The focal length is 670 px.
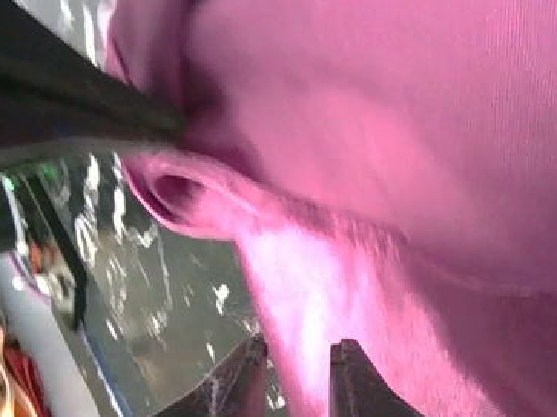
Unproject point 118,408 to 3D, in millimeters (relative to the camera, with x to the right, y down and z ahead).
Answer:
(-106, 134, 442)

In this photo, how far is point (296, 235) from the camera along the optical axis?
191mm

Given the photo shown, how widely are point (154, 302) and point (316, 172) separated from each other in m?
0.182

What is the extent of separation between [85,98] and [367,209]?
0.076 meters

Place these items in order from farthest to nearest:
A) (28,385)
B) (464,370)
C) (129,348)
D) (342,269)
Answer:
(28,385) > (129,348) > (342,269) > (464,370)

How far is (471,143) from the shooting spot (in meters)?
0.126

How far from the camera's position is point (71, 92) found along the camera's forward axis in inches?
6.69

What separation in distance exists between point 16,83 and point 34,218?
1.128 feet

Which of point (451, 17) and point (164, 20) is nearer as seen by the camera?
point (451, 17)

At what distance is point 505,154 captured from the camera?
4.78 inches

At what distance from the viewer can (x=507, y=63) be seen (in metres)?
0.115

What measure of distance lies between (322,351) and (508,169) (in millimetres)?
88

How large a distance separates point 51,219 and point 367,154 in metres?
0.358

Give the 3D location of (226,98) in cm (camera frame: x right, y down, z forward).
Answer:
(-1.4, -3.1, 19.7)

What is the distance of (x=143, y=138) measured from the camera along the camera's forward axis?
19.2 centimetres

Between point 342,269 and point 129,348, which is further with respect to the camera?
point 129,348

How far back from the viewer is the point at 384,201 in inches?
6.18

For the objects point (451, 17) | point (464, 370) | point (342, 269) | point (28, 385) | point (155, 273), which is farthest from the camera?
point (28, 385)

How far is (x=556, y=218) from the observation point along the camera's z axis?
11.8 cm

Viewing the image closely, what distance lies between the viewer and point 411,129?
13.8cm

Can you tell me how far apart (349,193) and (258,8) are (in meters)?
0.049

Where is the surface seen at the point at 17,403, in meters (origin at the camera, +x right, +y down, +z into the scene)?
(-0.261, 0.197, 0.670)
